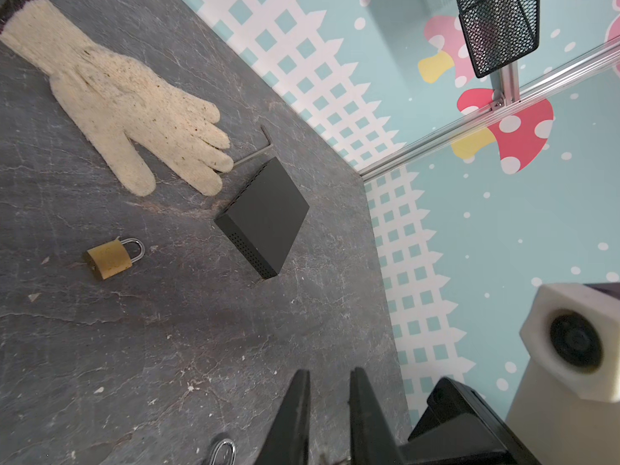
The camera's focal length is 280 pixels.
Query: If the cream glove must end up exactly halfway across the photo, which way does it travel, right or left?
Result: right
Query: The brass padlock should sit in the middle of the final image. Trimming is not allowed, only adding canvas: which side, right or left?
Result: left
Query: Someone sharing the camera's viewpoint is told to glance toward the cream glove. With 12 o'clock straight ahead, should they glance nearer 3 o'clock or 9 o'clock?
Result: 9 o'clock
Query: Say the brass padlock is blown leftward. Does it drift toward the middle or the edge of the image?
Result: the edge
